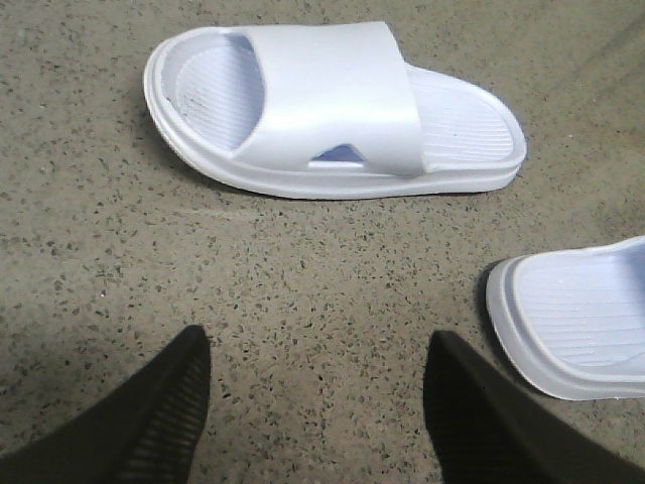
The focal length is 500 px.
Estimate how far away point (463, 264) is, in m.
0.293
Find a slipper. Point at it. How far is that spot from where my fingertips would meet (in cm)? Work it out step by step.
Where the fingertips would meet: at (321, 363), depth ≈ 11.6 cm
Slipper: at (294, 111), depth ≈ 22.3 cm
Forward = object depth − fingertip depth = 22.3 − 11.6 = 10.7 cm
Right of the fingertips ≈ -1.2 cm
Down from the fingertips ≈ -8.3 cm
Straight-line distance = √(forward² + right² + down²) = √(10.7² + (-1.2)² + (-8.3)²) = 13.6 cm
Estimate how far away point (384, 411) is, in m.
0.228
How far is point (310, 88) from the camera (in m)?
0.231
